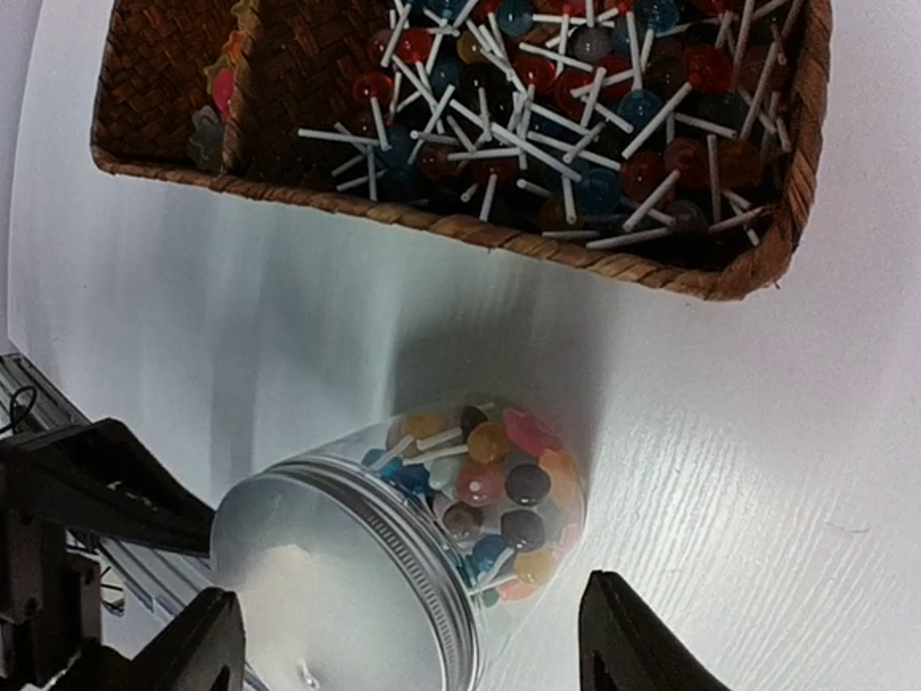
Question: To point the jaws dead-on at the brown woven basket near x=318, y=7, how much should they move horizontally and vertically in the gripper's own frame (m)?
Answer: 0.026 to the left; 0.118 up

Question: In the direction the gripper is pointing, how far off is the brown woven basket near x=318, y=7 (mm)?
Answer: 137

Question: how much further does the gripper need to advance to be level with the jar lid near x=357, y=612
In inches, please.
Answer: 0.6

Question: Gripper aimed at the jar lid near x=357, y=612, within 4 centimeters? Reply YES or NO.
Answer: YES

